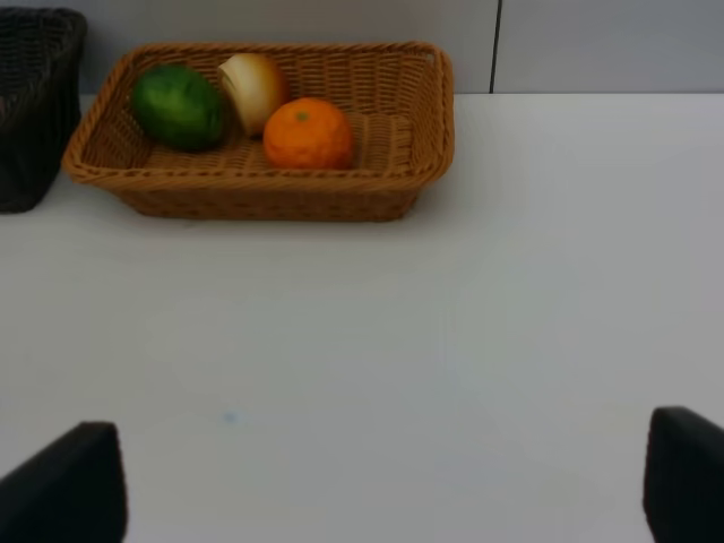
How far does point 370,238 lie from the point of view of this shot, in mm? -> 534 millimeters
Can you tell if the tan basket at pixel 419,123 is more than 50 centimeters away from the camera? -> yes
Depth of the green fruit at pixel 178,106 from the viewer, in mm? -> 568 millimeters
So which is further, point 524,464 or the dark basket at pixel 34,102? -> the dark basket at pixel 34,102
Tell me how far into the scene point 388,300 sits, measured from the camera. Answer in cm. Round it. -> 49 centimeters
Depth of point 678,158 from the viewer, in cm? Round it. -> 58 centimeters
